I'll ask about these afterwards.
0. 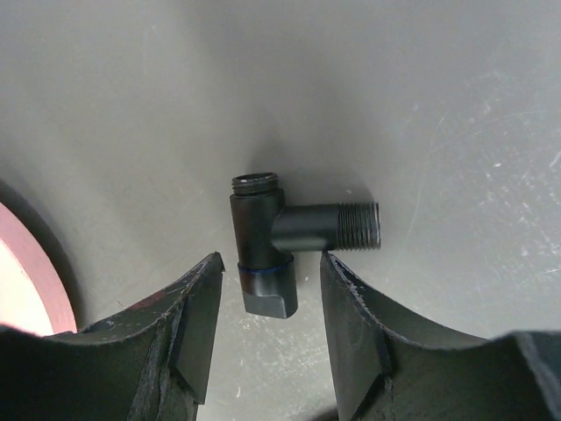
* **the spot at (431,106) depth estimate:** 13.1 cm
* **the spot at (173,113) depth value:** 16.1 cm
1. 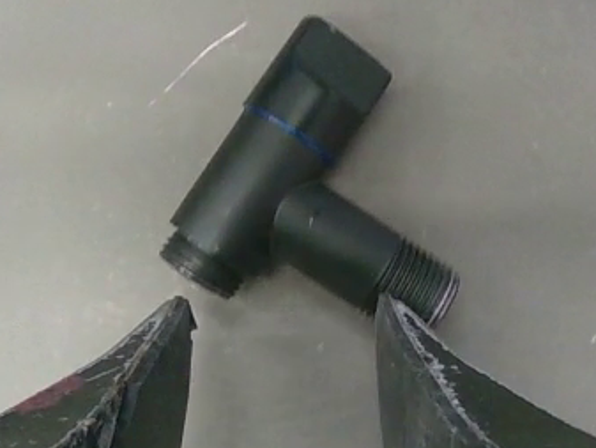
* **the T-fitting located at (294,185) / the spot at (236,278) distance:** 2.5 cm
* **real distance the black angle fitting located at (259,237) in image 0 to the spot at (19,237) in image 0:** 13.9 cm
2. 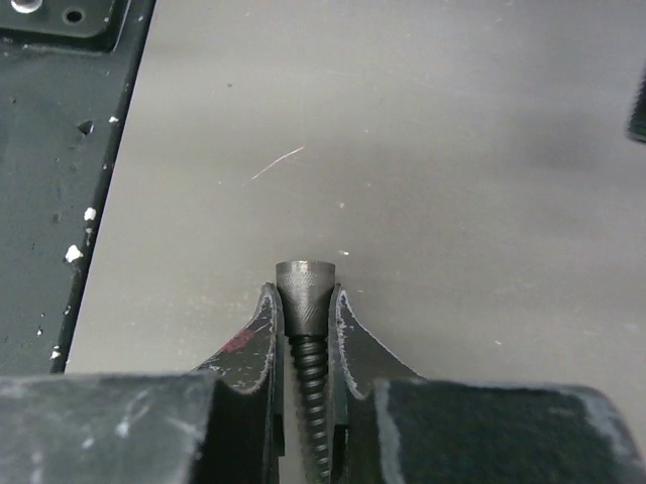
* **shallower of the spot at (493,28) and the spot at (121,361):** The spot at (121,361)
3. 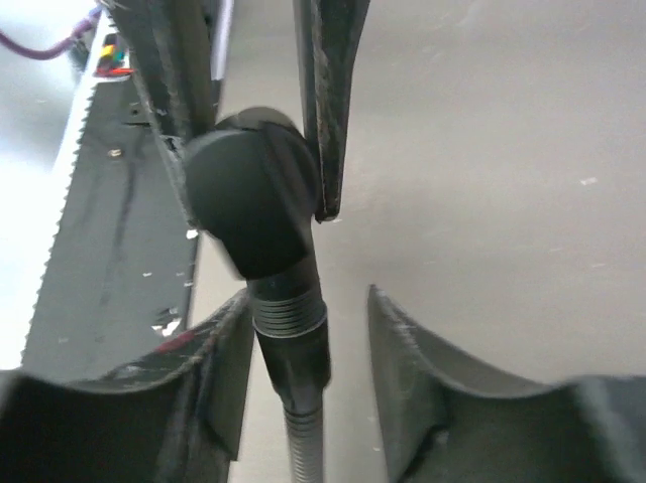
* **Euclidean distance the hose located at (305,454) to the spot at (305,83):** 11.8 cm
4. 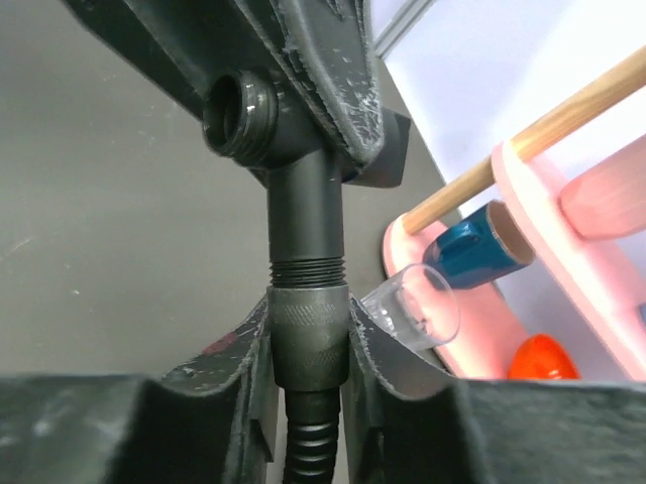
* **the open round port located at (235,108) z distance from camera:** 9.3 cm
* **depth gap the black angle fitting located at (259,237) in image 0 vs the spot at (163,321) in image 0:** 6.3 cm
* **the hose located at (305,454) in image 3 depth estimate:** 13.4 cm
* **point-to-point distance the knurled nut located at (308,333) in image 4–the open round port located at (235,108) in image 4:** 5.9 cm
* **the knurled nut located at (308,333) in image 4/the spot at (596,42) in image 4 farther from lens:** The spot at (596,42) in image 4
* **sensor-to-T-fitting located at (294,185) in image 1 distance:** 15.5 cm
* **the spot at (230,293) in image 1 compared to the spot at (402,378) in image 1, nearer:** The spot at (402,378) in image 1
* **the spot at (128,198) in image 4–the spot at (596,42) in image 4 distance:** 66.4 cm
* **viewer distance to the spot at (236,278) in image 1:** 15.7 cm
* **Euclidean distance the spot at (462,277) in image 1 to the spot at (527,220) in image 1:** 2.2 cm
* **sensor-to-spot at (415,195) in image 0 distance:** 14.3 cm
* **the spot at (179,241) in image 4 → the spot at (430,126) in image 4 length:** 59.1 cm
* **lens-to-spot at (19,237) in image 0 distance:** 18.3 cm
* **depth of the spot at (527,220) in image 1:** 17.3 cm
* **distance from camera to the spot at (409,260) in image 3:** 27.8 cm
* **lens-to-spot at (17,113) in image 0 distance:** 18.5 cm
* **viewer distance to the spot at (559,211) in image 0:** 13.0 cm
